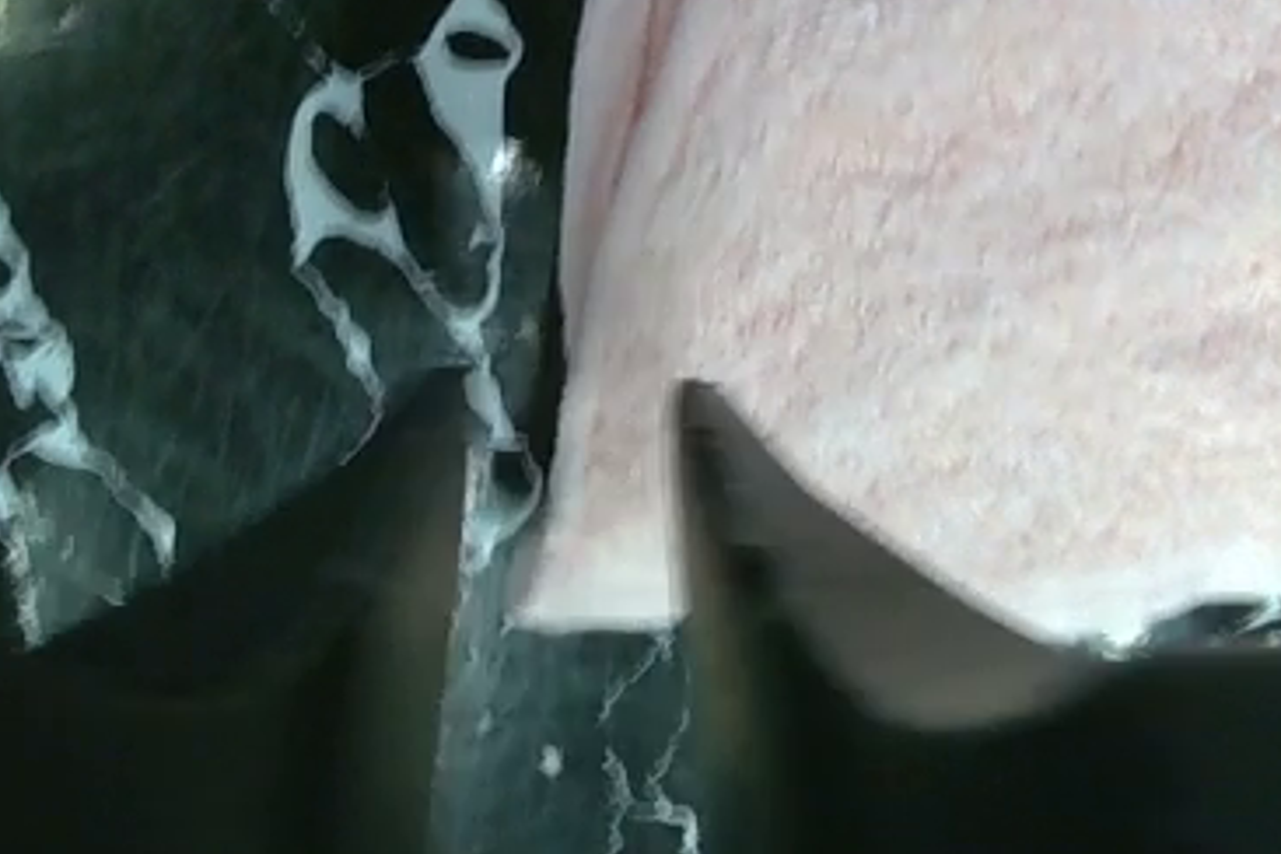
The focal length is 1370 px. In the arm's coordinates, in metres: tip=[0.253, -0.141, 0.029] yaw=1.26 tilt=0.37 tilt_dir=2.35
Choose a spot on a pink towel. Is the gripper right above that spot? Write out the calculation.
Pink towel: pixel (1146, 19)
Spot straight below the gripper: (545, 318)
Offset right in the image ≈ 0.067 m
Offset up in the image ≈ 0.038 m
Image right, in the arm's axes = (cos(yaw), sin(yaw)) = (cos(1.26), sin(1.26)) = (0.306, 0.952)
Image up, in the arm's axes = (-sin(yaw), cos(yaw)) = (-0.952, 0.306)
Move = offset right · image right + offset up · image up = 0.067 · (0.306, 0.952) + 0.038 · (-0.952, 0.306) = (-0.016, 0.075) m
New position = tip + move = (0.253, -0.141) + (-0.016, 0.075) = (0.237, -0.066) m
Distance to move = √((-0.016)² + 0.075²) = 0.077 m
Lined up (within 0.02 m)? 0.077 ≥ 0.02, so no
